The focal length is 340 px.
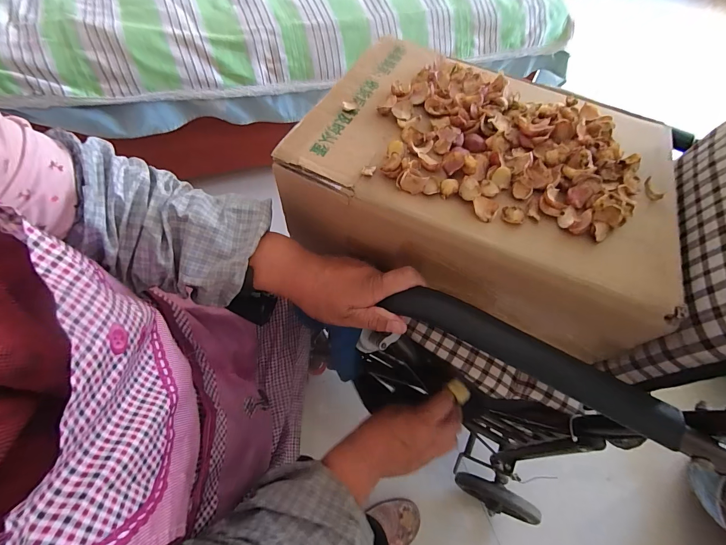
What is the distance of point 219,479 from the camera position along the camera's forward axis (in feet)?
1.09

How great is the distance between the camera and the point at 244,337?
1.529ft

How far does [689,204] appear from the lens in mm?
342

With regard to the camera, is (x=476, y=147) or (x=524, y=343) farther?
(x=476, y=147)

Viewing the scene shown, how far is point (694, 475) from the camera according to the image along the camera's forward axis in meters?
0.73

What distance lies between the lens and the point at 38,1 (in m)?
0.72

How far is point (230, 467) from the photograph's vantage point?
35.1 cm

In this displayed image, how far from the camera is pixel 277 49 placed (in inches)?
31.29

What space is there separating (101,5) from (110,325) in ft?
3.08

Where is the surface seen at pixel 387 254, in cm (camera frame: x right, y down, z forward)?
(2.6, -1.9, 35.8)

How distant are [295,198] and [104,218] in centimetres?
16.6

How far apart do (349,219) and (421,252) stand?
0.08m

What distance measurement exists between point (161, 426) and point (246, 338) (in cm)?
25.2

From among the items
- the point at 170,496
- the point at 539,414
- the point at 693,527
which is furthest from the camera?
the point at 693,527

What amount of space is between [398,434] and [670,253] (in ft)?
1.01

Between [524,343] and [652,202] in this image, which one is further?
[652,202]

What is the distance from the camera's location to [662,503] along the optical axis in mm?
769

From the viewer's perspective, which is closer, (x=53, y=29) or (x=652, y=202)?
(x=652, y=202)

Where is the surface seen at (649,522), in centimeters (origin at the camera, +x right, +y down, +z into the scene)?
(64.5, 56.3, 75.9)

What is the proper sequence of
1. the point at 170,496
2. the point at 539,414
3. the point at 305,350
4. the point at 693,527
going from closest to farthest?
the point at 170,496 → the point at 539,414 → the point at 305,350 → the point at 693,527

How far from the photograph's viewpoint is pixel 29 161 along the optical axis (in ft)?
0.73

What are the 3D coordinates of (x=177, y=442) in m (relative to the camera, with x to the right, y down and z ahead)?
(-0.129, 0.118, 0.235)

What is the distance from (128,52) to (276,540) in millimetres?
892
